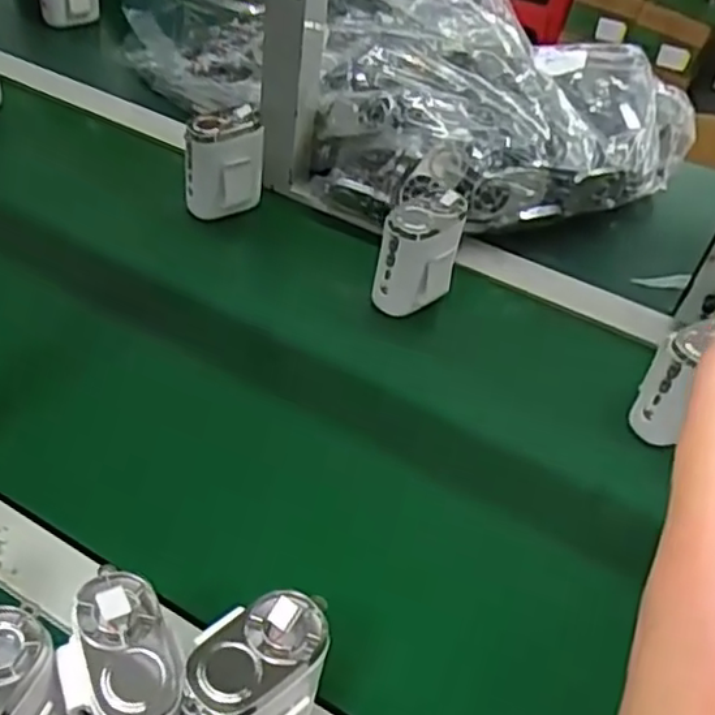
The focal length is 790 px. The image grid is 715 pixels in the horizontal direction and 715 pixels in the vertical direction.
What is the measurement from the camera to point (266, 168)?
0.73m

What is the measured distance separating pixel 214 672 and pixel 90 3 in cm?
89.3

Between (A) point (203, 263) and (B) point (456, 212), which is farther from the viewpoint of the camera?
(A) point (203, 263)

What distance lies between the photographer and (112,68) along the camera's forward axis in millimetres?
1020

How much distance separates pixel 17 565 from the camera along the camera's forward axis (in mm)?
430

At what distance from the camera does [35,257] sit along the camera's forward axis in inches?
22.03

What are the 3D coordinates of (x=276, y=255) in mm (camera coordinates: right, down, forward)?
(-84, -104, 826)

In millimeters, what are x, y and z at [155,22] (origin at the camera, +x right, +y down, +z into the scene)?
(-208, -341, 826)

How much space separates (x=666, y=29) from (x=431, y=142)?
2290 mm

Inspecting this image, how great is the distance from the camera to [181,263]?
726 millimetres

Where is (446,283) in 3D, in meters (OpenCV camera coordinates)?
(0.069, -0.058, 0.644)

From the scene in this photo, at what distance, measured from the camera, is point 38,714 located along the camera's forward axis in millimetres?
316

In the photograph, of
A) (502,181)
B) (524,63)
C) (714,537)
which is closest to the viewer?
(714,537)

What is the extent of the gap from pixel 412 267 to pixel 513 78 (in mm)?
248

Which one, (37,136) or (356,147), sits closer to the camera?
(356,147)

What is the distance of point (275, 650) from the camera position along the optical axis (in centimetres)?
33.5

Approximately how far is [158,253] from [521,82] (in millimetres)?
361

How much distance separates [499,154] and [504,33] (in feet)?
0.53

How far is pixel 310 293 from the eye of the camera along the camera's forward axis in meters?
0.88

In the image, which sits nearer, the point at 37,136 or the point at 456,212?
the point at 456,212

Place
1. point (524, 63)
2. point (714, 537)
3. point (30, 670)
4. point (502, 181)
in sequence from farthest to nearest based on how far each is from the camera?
point (524, 63) → point (502, 181) → point (30, 670) → point (714, 537)

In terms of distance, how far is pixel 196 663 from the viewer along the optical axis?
1.050 ft

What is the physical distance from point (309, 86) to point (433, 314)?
0.742 ft
